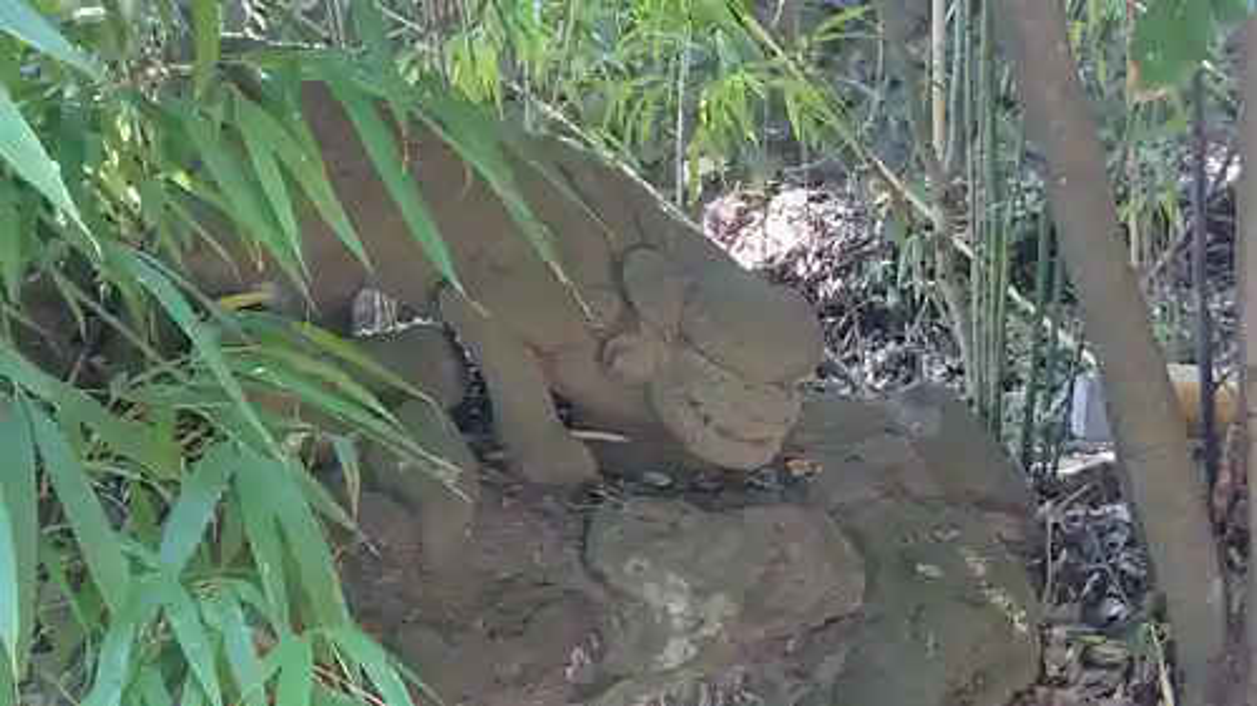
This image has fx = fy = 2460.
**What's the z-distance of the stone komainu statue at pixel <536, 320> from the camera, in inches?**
~123.8 in

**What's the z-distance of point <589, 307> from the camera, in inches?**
~124.4 in

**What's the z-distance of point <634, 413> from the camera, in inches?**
~129.1 in

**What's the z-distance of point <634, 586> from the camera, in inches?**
~122.5 in

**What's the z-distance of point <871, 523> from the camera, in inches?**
~132.3 in

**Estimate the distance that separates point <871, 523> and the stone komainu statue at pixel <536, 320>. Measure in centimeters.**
~57.0 cm

